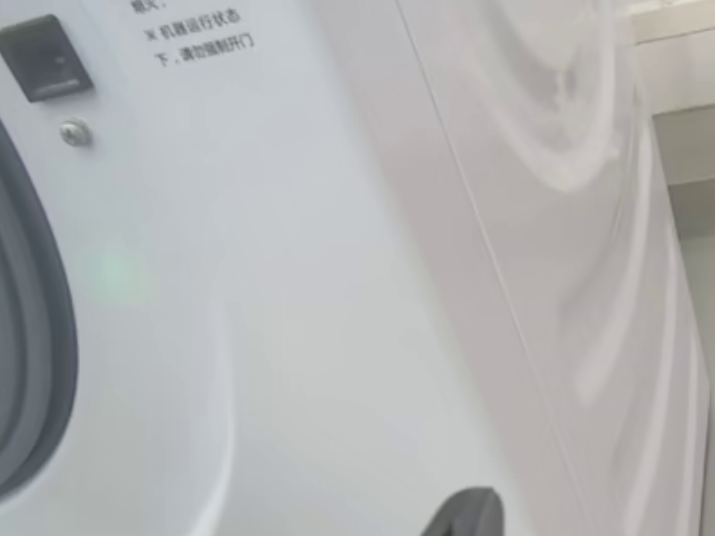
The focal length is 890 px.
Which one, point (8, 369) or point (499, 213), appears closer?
point (499, 213)

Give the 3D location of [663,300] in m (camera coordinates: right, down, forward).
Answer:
(0.210, 0.017, 0.617)

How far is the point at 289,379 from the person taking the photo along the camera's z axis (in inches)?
12.69

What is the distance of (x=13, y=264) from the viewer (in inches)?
14.26

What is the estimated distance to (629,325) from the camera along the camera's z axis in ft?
1.661

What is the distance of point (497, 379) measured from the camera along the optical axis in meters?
0.317

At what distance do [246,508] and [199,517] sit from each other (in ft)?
0.105

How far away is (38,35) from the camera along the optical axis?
0.313m

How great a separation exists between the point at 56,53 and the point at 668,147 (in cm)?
98.5

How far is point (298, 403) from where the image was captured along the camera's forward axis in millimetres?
326

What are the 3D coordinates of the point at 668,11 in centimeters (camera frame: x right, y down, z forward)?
(38.1, -32.8, 113.1)

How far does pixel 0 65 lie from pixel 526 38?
19.7 centimetres

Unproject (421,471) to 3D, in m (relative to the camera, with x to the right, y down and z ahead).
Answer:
(0.020, 0.072, 0.325)

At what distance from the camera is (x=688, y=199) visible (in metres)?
1.062

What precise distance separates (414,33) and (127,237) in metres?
0.118

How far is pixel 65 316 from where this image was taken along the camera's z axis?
1.225 feet

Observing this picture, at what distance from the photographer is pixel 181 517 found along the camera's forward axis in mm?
401

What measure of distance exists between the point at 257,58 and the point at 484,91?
0.355 feet

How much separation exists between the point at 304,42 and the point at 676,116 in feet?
3.567
